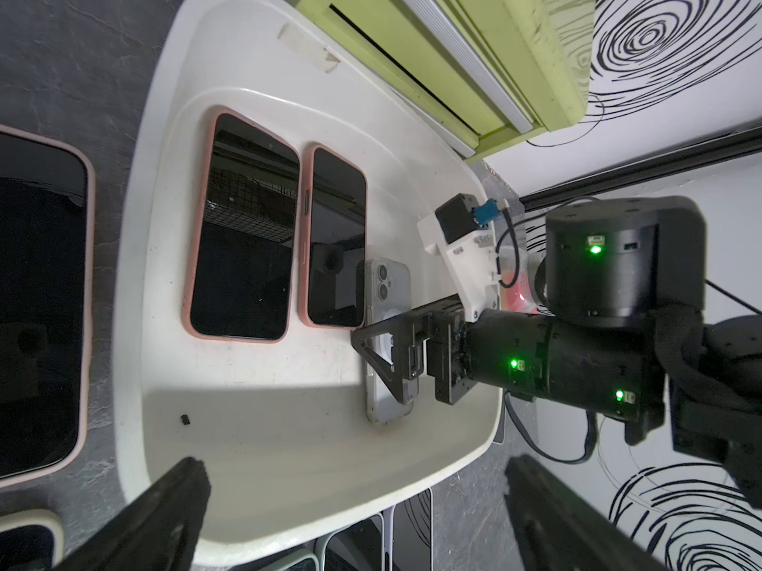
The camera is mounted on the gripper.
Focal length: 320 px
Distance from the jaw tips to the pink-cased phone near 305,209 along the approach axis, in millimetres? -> 211 millimetres
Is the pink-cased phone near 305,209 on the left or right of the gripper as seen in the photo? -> left
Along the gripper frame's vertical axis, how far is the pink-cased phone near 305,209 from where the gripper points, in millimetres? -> up 21 millimetres
